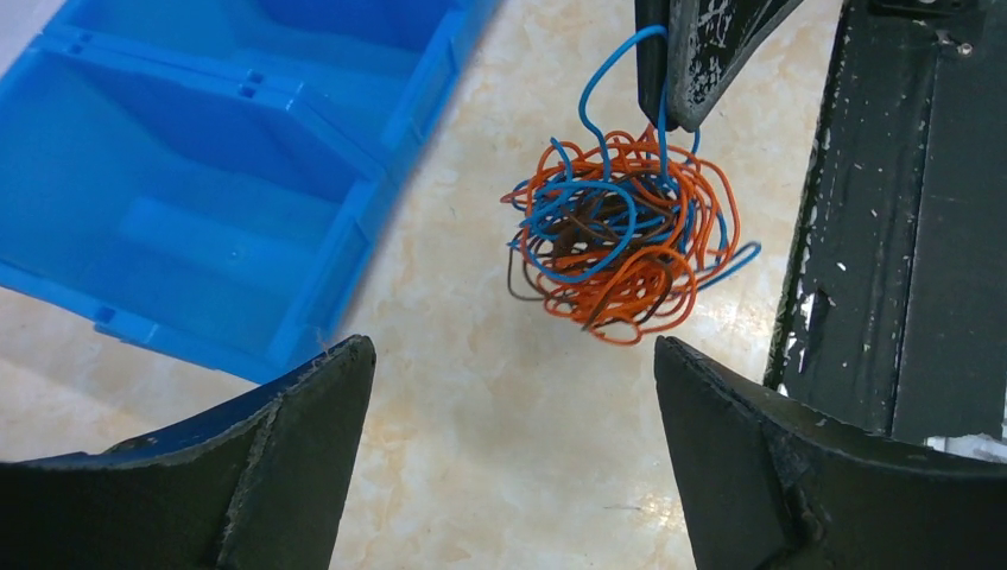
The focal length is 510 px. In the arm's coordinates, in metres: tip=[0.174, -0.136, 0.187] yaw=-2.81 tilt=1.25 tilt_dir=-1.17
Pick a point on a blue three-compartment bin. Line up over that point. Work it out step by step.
Blue three-compartment bin: at (219, 124)
Spot straight below the gripper: (566, 423)
Error right in the picture ≈ -0.212 m
Error up in the picture ≈ 0.182 m
Picture right, in the arm's axes = (cos(yaw), sin(yaw)) = (cos(-2.81), sin(-2.81)) = (-0.946, -0.326)
Picture up, in the arm's axes = (-sin(yaw), cos(yaw)) = (0.326, -0.946)
Move = error right × picture right + error up × picture up = -0.212 × (-0.946, -0.326) + 0.182 × (0.326, -0.946) = (0.260, -0.103) m
Target = tip + move = (0.174, -0.136) + (0.260, -0.103) = (0.434, -0.239) m
Length of the move = √(0.260² + (-0.103)²) = 0.280 m
Lined up to begin with (within 0.02 m)? 0.280 ≥ 0.02, so no
